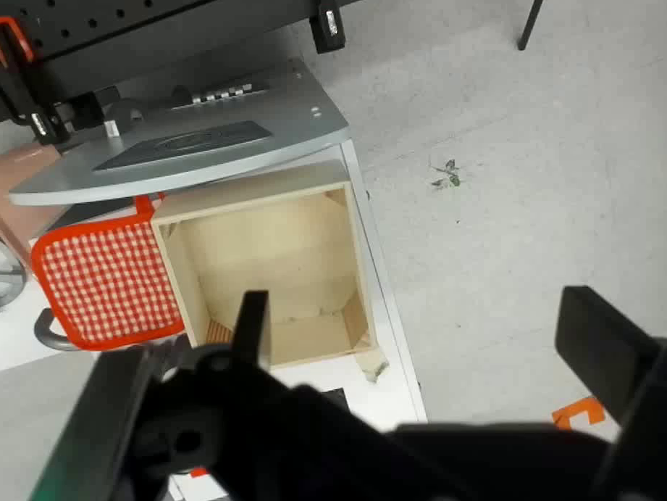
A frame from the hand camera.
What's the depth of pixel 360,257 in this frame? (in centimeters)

Pixel 360,257 sits about 35.7 centimeters away.

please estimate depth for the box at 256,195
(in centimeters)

The camera is 34.0 centimeters from the box at 256,195.

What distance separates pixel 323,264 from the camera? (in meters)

Roughly 0.419 meters from the viewpoint.

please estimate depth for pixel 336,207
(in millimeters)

401 millimeters or so.

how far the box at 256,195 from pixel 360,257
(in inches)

Roughly 3.2 inches.

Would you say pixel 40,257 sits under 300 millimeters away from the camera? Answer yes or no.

No

